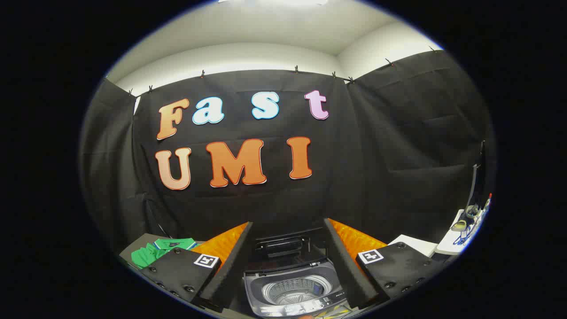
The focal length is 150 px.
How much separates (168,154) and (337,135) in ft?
4.328

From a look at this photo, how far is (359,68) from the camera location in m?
1.024

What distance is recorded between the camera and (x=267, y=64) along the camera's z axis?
986 millimetres

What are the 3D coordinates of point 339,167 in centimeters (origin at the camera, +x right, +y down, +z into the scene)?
(41.1, 1.9, 108.6)

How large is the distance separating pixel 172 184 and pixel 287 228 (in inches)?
37.86

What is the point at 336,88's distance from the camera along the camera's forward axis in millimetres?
1108

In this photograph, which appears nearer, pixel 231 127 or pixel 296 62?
pixel 231 127

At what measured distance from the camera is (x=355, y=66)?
1.052 m

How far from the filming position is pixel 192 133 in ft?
2.791

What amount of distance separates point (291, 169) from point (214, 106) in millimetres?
781

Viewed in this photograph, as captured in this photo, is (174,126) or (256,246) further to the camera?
(174,126)

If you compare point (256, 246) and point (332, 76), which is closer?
point (256, 246)

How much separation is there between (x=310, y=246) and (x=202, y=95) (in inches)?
50.89

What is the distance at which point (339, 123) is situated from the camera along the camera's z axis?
1097 mm

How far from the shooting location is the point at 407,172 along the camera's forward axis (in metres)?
0.789

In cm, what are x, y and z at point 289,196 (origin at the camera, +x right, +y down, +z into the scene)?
(1.7, 25.5, 100.8)

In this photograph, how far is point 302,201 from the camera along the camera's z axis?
1028 millimetres

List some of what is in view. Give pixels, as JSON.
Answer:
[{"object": "washing machine", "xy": [294, 292]}, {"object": "striped collar", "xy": [157, 250]}, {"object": "white table", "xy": [449, 246]}]
